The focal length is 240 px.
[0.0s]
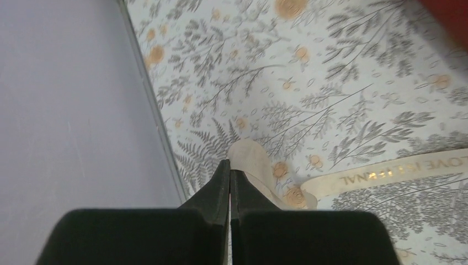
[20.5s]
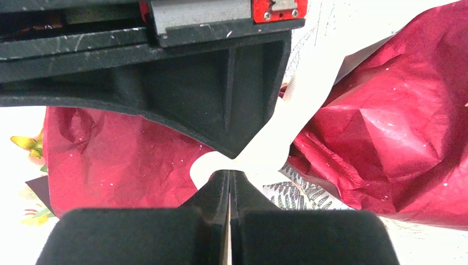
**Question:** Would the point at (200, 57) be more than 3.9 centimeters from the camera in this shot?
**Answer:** yes

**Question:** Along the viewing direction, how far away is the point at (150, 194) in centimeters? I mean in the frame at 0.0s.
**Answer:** 36.9 centimeters from the camera.

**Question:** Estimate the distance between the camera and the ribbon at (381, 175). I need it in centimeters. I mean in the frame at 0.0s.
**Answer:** Close to 25.2 centimeters.

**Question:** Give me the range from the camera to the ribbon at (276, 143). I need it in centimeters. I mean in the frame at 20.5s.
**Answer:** That's 12.4 centimeters.

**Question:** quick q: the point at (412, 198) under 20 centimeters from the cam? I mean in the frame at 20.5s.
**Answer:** yes

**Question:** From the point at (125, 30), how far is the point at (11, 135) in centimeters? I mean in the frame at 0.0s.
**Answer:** That's roughly 27.2 centimeters.

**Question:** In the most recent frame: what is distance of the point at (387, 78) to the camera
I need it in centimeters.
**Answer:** Estimated at 12.2 centimeters.

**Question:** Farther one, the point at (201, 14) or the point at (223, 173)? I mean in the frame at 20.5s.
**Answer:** The point at (223, 173) is more distant.

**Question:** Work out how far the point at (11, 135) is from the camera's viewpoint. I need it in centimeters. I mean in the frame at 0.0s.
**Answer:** Estimated at 24.2 centimeters.

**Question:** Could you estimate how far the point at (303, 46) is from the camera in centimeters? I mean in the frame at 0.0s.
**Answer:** Around 28.9 centimeters.

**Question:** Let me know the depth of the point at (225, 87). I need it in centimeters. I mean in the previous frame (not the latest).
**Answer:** 33.6 centimeters or so.

